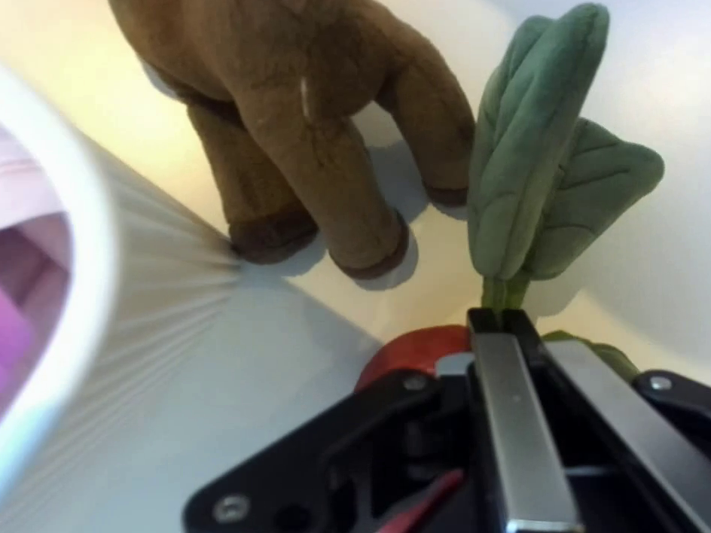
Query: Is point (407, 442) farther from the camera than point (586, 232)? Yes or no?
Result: No
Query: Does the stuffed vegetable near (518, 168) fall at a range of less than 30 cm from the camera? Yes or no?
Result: Yes
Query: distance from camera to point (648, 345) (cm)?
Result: 23.2 cm
